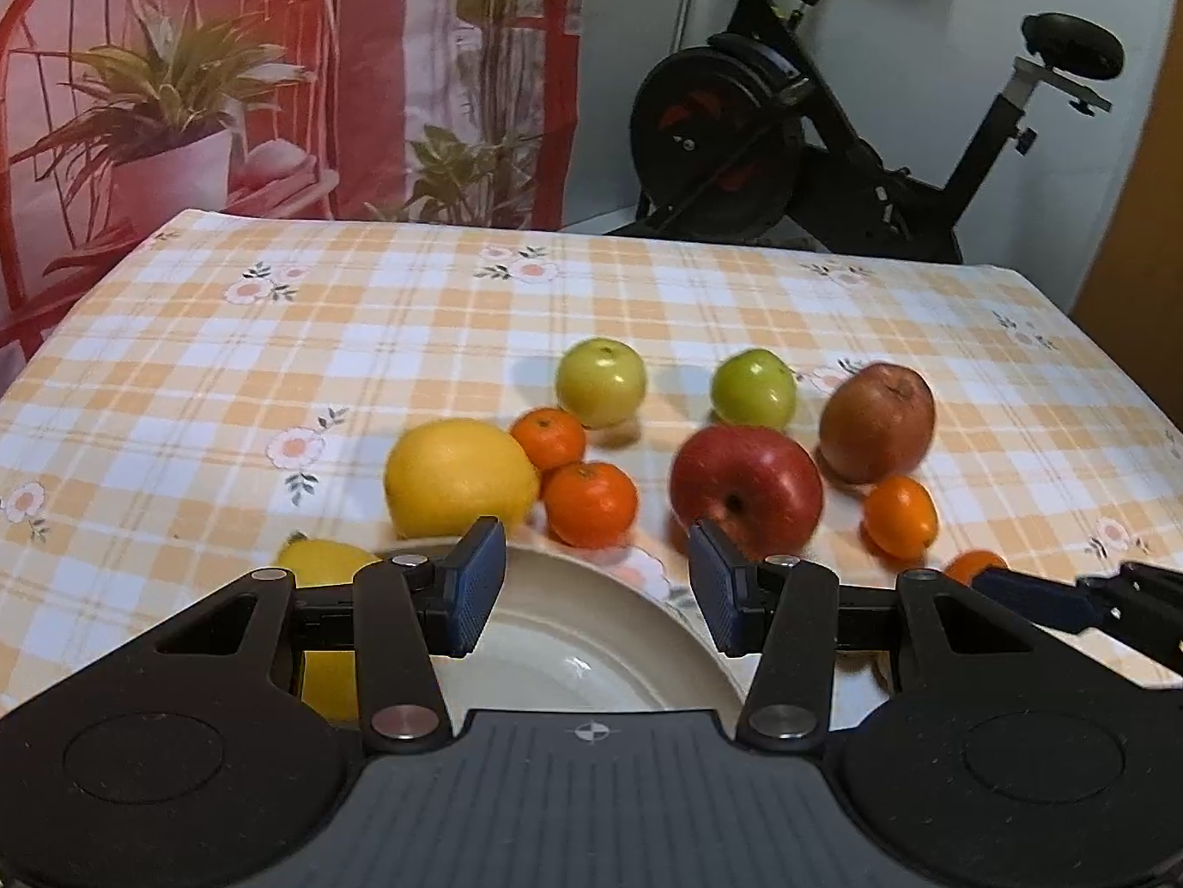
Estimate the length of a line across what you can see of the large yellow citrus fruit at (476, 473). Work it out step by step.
Physical size ≈ 6.0 cm
Opposite edges: (384, 487), (531, 465)
Apparent size = √((531 − 384)² + (487 − 465)²) = 149 px
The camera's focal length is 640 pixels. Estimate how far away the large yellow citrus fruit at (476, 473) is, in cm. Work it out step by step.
Depth = focal length × physical size ÷ apparent size = 640 × 6.0 ÷ 149 = 25.8 cm
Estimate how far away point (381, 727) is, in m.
0.06
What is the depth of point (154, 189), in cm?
50.5
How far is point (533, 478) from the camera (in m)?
0.27
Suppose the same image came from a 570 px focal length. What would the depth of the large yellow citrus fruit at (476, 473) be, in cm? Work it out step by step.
Depth = focal length × physical size ÷ apparent size = 570 × 6.0 ÷ 149 = 23.0 cm
